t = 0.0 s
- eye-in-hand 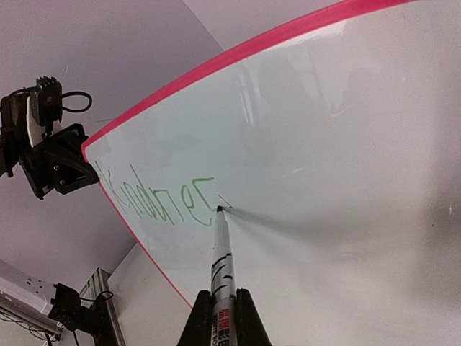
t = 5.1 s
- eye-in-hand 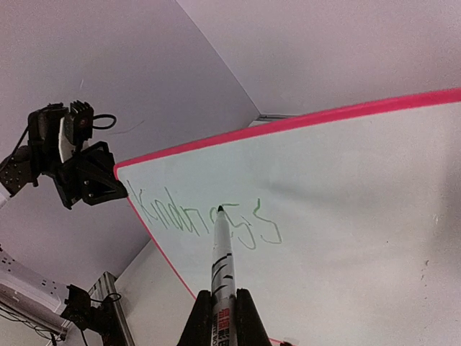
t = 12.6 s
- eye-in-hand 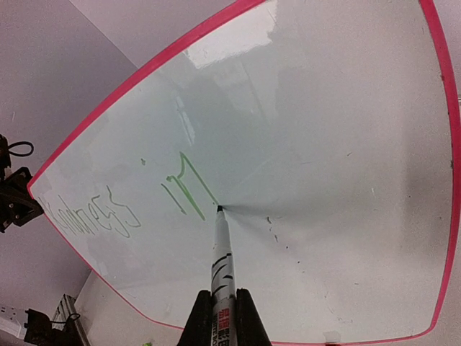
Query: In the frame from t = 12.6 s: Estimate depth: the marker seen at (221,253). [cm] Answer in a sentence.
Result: That's 11.2cm.
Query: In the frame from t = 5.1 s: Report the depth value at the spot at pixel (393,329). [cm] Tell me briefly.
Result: 15.6cm from the camera.
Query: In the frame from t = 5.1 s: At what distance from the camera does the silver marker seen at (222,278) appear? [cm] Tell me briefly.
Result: Depth: 10.0cm.
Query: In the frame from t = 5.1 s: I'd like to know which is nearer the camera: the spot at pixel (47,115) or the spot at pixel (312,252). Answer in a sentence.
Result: That would be the spot at pixel (312,252).
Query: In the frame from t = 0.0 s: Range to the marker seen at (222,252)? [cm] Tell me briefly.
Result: Roughly 10.9cm from the viewpoint.
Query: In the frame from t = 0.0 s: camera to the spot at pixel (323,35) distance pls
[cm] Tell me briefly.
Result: About 6.4cm.
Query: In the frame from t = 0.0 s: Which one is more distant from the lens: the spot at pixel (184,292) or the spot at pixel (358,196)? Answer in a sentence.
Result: The spot at pixel (184,292) is farther.
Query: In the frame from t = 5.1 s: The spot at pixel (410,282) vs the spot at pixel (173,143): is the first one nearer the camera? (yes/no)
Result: yes
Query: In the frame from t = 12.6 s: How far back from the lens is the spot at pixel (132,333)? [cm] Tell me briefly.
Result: Approximately 41.2cm.
